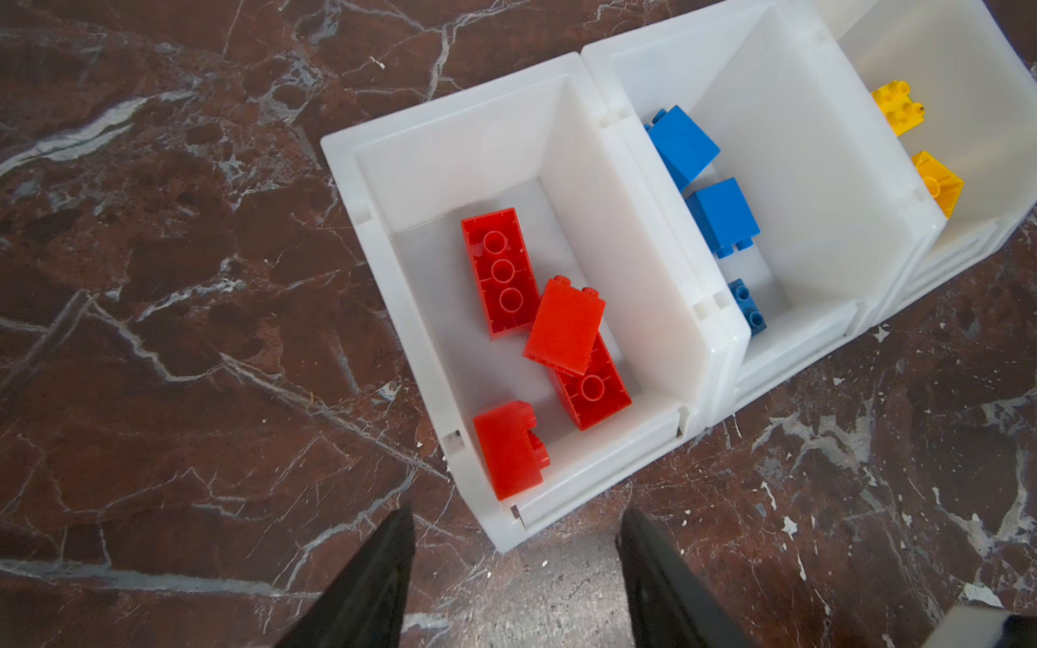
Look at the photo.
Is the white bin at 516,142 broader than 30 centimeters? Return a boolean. false
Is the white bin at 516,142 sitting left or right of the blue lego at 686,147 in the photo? left
